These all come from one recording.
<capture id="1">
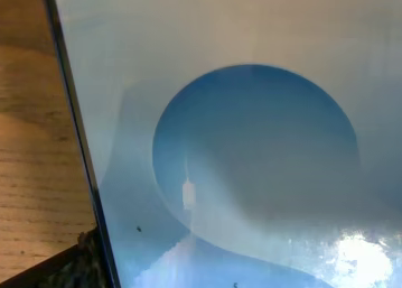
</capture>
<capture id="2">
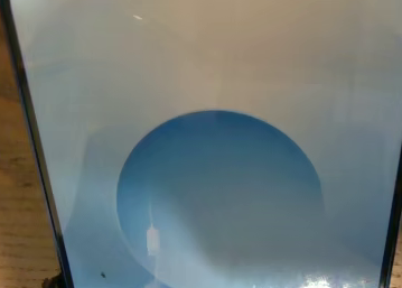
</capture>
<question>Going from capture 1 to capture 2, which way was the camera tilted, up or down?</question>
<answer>up</answer>
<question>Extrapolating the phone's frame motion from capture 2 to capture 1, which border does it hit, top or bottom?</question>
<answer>top</answer>
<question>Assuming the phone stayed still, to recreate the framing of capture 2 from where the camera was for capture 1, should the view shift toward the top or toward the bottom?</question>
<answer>toward the top</answer>
